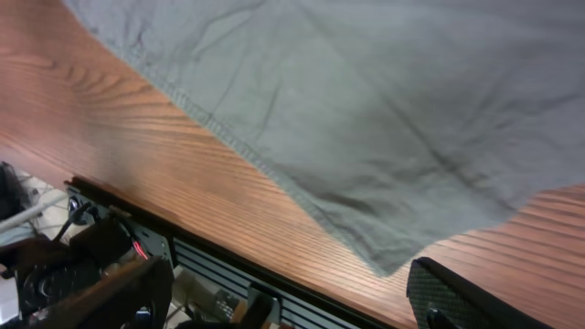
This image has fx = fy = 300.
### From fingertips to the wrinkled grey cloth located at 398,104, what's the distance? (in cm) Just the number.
16.2

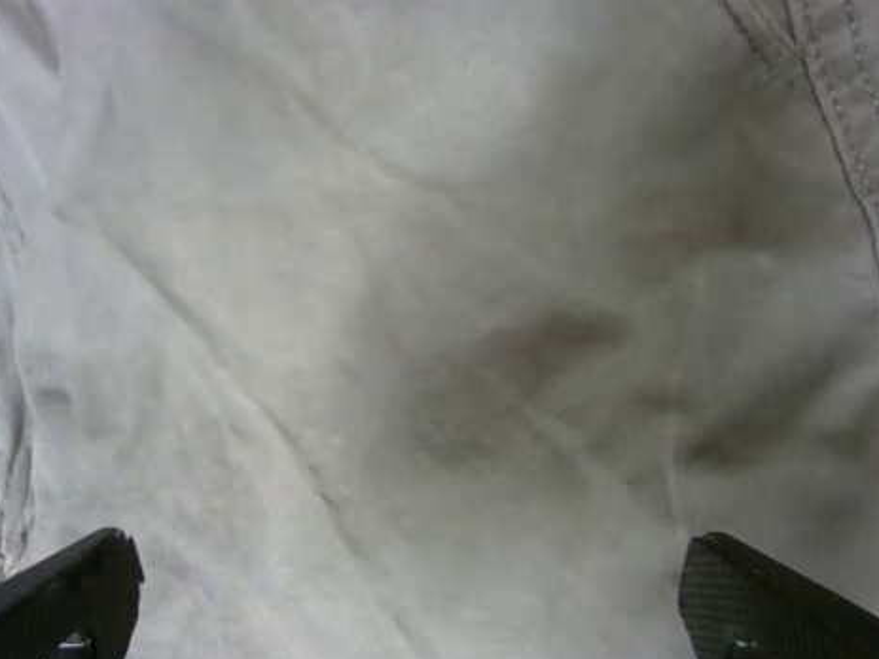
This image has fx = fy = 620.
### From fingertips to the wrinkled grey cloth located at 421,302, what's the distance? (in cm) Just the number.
8.2

